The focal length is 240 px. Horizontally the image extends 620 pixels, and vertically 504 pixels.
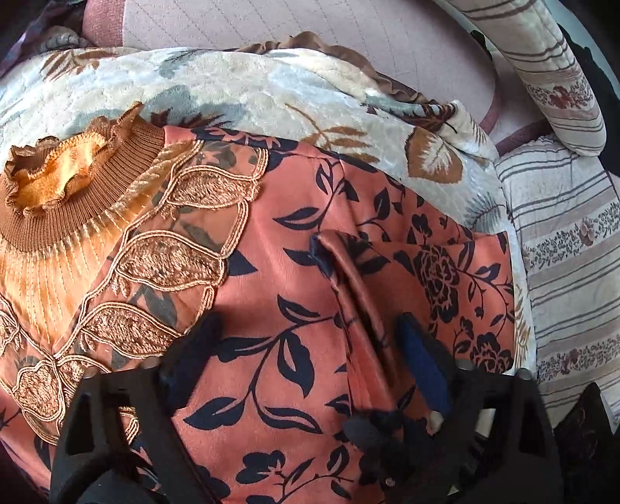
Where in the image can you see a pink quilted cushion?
(310, 19)

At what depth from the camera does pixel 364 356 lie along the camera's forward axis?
0.102 metres

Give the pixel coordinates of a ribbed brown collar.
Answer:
(57,186)

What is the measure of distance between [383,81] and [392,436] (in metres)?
0.342

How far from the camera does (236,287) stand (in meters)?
0.119

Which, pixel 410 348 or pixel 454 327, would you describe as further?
pixel 454 327

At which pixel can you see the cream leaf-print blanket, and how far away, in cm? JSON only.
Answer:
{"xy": [240, 93], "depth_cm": 16.9}

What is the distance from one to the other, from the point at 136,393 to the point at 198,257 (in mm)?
75

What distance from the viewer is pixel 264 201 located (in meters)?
0.137

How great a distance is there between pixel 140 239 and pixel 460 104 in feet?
1.367

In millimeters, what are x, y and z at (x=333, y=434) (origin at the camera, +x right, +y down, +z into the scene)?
(17, 112, 117)

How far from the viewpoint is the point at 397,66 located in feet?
0.796

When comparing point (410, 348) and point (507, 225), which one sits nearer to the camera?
point (410, 348)

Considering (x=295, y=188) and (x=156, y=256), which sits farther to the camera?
(x=295, y=188)

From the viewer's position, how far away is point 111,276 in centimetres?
9.1

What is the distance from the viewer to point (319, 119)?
193 millimetres

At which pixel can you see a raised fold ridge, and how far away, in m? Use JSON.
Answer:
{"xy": [348, 279], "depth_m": 0.115}

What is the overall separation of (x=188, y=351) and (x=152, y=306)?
0.125 feet

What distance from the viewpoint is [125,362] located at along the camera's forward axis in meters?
0.086

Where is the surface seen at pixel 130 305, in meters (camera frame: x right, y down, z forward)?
(-0.088, 0.026, 0.094)

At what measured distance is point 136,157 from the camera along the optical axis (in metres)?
0.105
